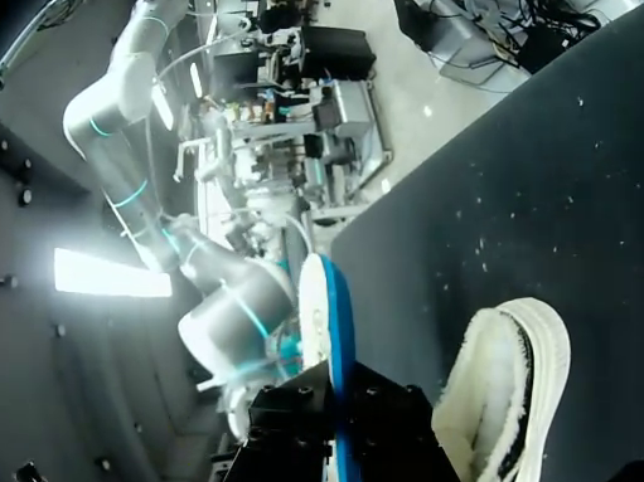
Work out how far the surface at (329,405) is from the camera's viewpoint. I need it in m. 0.078 m
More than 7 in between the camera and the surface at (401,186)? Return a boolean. True
